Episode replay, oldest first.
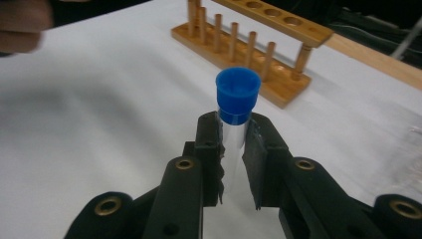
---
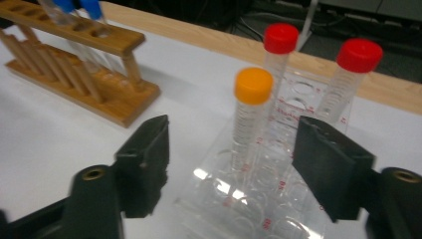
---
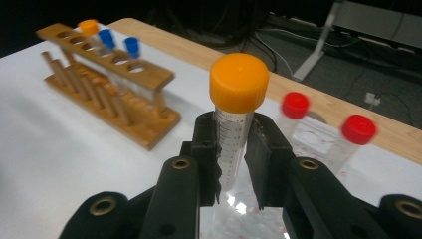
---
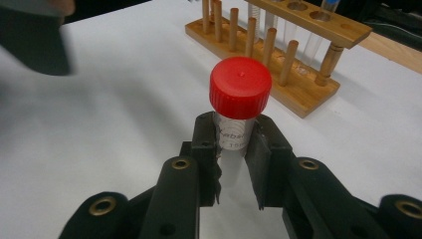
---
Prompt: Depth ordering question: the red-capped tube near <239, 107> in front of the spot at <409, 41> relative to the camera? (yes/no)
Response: yes

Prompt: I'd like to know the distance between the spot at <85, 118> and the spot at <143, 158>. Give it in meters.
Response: 0.09

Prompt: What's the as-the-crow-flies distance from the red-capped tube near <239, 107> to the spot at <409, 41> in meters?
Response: 1.91

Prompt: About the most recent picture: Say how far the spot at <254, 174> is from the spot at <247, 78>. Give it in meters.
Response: 0.05

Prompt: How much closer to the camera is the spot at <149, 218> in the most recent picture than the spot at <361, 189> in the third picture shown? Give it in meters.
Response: 0.20

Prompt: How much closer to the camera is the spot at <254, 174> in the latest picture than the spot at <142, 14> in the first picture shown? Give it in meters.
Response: 0.35

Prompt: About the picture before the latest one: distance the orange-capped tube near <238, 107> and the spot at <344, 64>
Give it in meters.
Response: 1.75

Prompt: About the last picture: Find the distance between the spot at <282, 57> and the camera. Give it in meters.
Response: 0.29

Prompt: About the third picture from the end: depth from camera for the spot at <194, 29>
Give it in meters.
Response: 0.44

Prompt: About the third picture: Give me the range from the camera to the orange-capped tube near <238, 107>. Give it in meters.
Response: 0.07

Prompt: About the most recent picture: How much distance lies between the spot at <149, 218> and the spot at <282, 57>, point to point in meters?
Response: 0.29

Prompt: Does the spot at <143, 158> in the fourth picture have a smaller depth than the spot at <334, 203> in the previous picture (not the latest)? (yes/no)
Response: no

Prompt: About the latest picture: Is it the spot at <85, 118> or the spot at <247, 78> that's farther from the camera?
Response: spot at <85, 118>

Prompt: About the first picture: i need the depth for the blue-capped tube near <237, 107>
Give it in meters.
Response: 0.07

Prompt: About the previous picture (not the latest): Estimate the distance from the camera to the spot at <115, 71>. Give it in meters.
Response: 0.26

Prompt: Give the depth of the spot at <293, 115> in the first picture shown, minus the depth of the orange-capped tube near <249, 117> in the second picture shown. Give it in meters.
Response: 0.15

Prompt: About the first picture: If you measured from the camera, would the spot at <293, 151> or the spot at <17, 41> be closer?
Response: spot at <17, 41>

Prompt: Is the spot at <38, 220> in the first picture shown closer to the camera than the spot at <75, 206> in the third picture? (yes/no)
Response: yes

